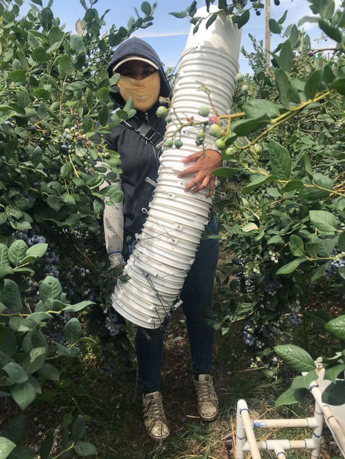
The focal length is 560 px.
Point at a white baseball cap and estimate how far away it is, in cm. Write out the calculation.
Position in the image: (134, 59)
Edge pixels: (113, 65), (156, 64)
Apparent span = √((156 − 113)² + (65 − 64)²) = 43 px
True span ≈ 15.9 cm
Distance = focal length × true span ÷ apparent span = 560 × 15.9 ÷ 43 = 207.1 cm
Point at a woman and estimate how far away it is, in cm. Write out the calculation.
Position in the image: (132, 221)
Edge pixels: (134, 38), (168, 435)
Apparent span = √((168 − 134)² + (435 − 38)²) = 398 px
True span ≈ 158.9 cm
Distance = focal length × true span ÷ apparent span = 560 × 158.9 ÷ 398 = 223.6 cm
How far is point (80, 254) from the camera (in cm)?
212.6
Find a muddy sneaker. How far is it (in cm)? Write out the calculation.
Position in the image: (155, 416)
Edge pixels: (150, 393), (160, 439)
Apparent span = √((160 − 150)² + (439 − 393)²) = 47 px
True span ≈ 20.7 cm
Distance = focal length × true span ÷ apparent span = 560 × 20.7 ÷ 47 = 246.6 cm
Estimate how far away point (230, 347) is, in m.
2.99
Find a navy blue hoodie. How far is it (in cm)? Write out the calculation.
Position in the image: (136, 143)
Edge pixels: (132, 235), (138, 39)
Apparent span = √((138 − 132)² + (235 − 39)²) = 196 px
True span ≈ 77.5 cm
Distance = focal length × true span ÷ apparent span = 560 × 77.5 ÷ 196 = 221.4 cm
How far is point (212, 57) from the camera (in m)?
1.89
